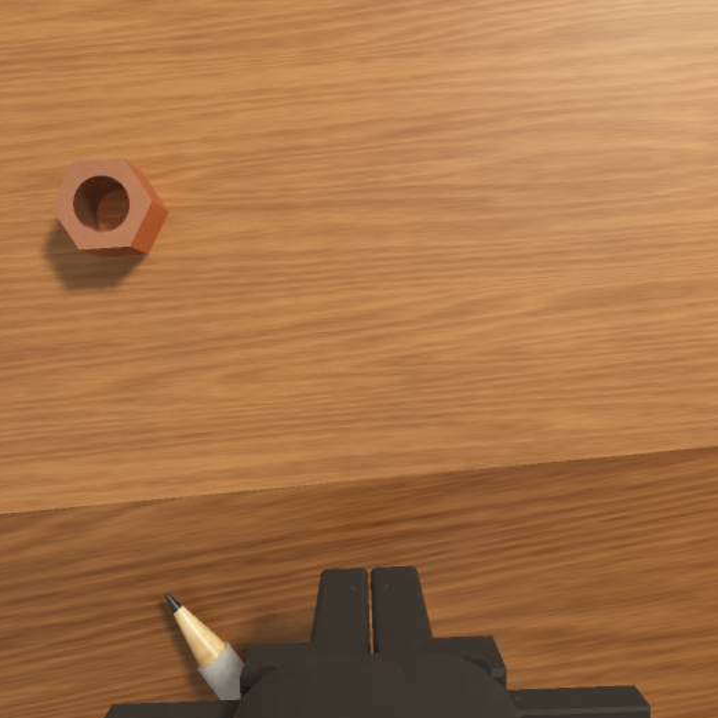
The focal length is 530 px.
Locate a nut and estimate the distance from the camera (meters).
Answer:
[88,196], 0.159 meters

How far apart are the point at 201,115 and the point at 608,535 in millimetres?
186

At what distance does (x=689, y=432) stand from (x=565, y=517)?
0.157 ft

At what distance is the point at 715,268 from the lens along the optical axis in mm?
166

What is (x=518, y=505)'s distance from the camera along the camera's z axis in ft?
0.554

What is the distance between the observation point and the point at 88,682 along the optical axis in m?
0.171

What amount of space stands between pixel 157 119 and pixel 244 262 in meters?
0.053

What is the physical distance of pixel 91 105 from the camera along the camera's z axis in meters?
0.165

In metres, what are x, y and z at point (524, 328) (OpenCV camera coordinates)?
(0.053, -0.010, 0.167)

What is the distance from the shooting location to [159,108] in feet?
0.541

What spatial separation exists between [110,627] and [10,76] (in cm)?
17.8

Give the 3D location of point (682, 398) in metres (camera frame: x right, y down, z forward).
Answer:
(0.103, 0.013, 0.167)

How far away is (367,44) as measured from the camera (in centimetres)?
16.4

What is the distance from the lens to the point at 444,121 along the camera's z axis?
165 millimetres

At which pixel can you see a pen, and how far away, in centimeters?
(210, 653), 16.1 centimeters

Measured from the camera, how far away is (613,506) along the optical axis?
0.169m
